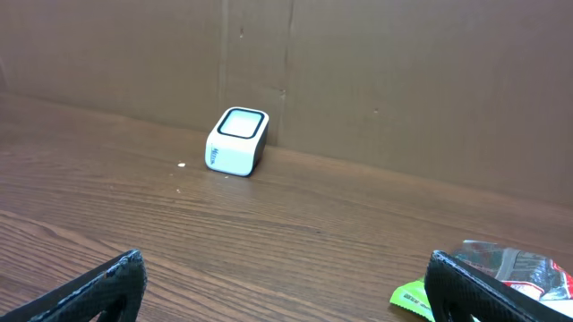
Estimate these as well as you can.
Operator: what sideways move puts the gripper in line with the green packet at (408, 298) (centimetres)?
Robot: 12.6 to the right
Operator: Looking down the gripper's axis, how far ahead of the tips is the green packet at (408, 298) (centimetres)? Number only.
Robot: 13.7
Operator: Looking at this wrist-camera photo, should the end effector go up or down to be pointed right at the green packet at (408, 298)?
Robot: down
